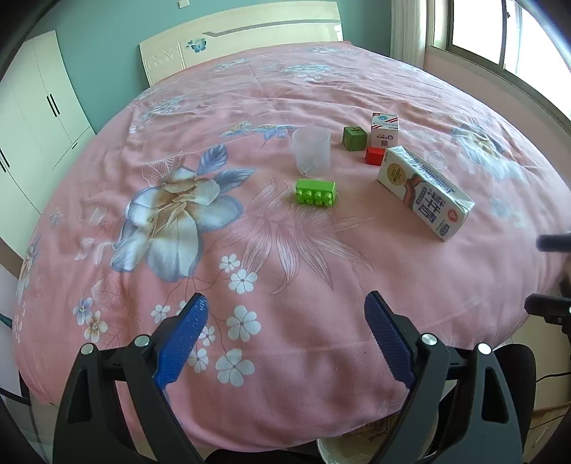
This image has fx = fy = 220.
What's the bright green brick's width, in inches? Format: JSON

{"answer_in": 1.2}

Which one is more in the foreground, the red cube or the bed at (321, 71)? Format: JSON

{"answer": "red cube"}

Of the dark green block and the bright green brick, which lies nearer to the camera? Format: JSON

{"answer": "bright green brick"}

